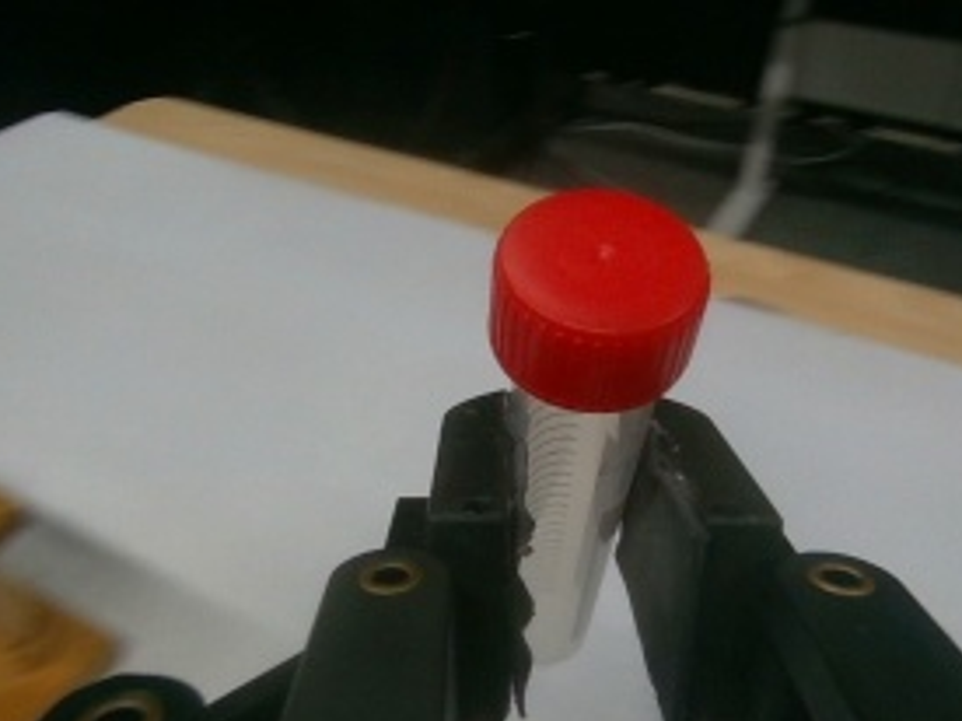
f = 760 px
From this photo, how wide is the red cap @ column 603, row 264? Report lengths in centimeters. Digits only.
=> 1.6
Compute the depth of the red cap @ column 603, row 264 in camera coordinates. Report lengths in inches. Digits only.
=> 2.3
